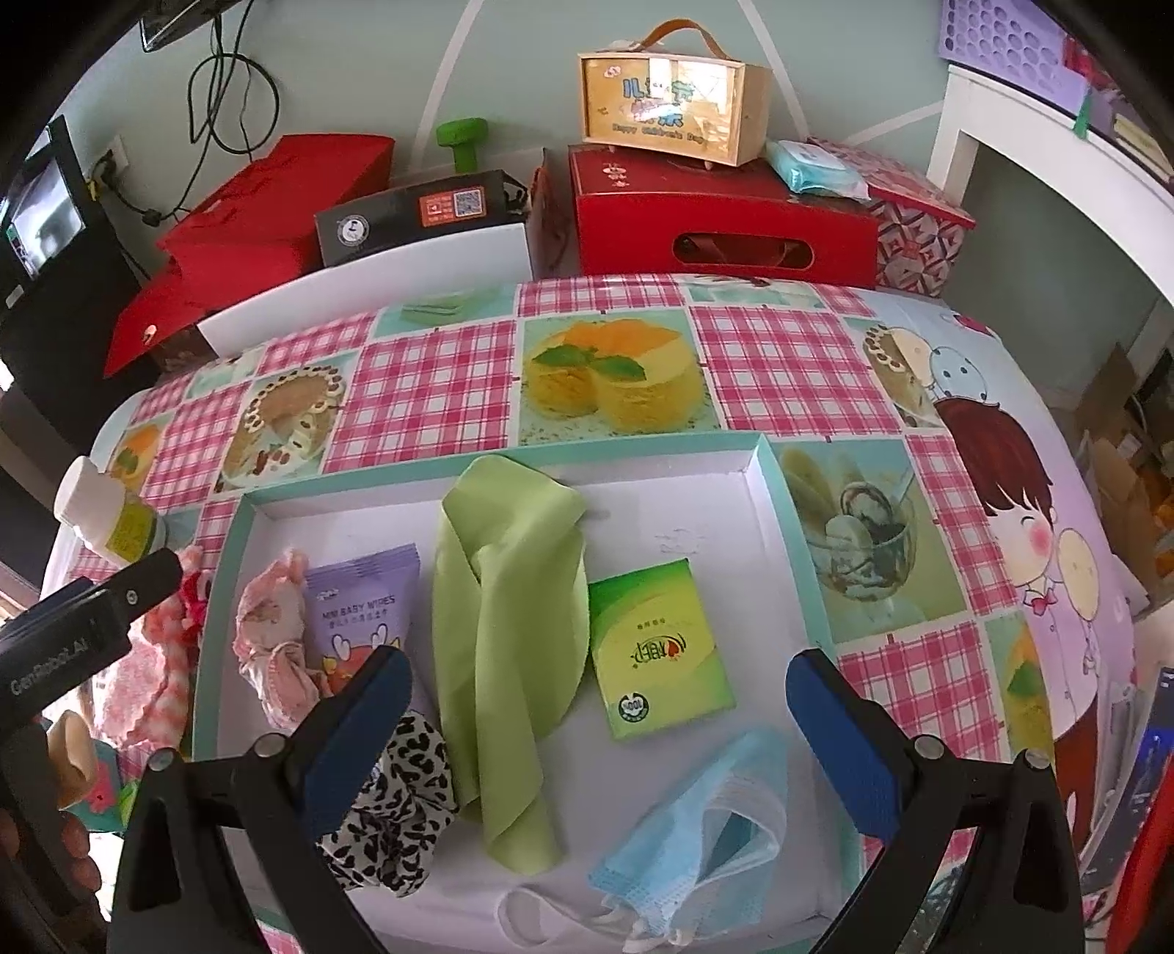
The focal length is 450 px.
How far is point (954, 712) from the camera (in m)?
0.15
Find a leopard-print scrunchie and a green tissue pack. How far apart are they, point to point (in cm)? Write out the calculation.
Leopard-print scrunchie: pixel (397, 800), depth ≈ 11.5 cm
Green tissue pack: pixel (657, 653), depth ≈ 16.0 cm
Gap in the image plane ≈ 9.7 cm
Depth gap = 16.0 − 11.5 = 4.5 cm
Total distance = √(gap in the image plane² + depth gap²) = √(9.7² + 4.5²) = 10.7 cm
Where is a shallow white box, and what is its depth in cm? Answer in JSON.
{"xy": [734, 469], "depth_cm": 22.3}
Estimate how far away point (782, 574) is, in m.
0.19
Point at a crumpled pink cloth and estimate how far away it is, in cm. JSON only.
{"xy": [272, 638], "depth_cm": 15.9}
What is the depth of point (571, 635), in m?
0.17
